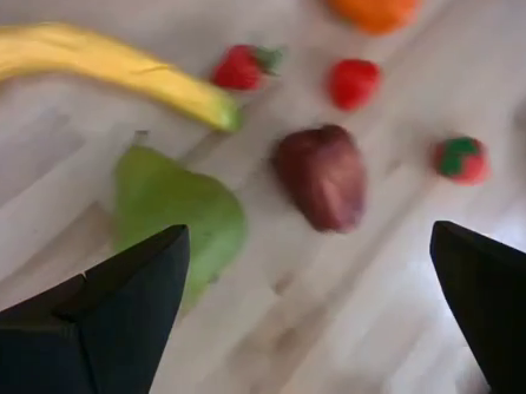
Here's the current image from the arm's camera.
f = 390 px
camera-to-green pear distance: 21 cm
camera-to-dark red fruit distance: 25 cm
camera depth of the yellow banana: 21 cm
